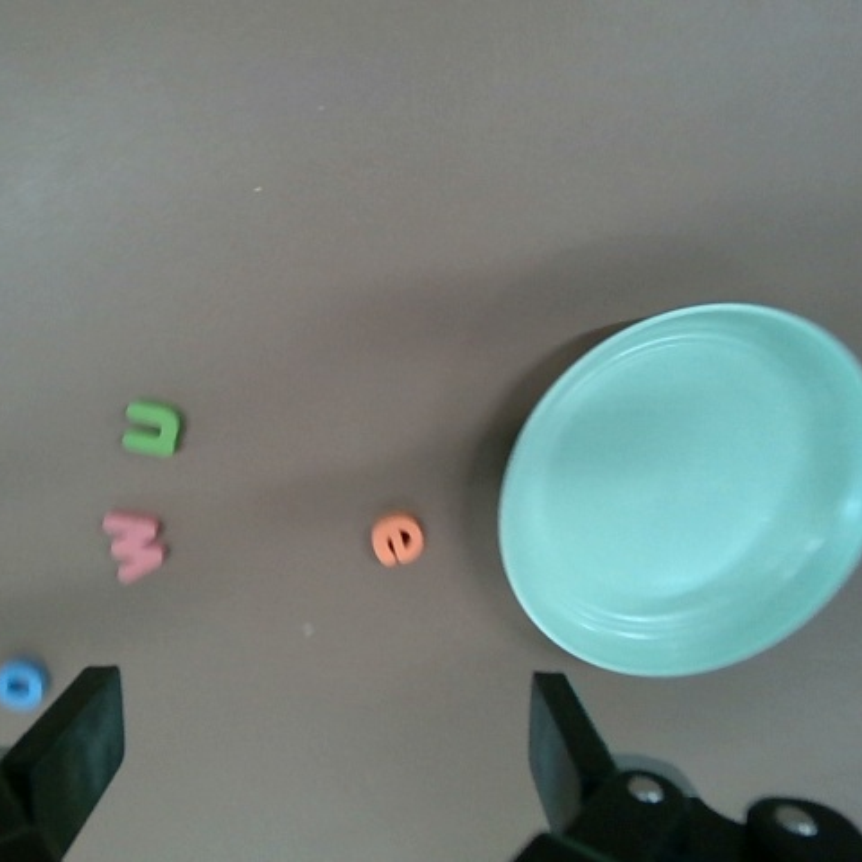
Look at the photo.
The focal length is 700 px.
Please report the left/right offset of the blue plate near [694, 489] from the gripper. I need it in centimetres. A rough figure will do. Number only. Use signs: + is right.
18
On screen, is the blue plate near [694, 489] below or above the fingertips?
above
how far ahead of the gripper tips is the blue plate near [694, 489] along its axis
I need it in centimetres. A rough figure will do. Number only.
20
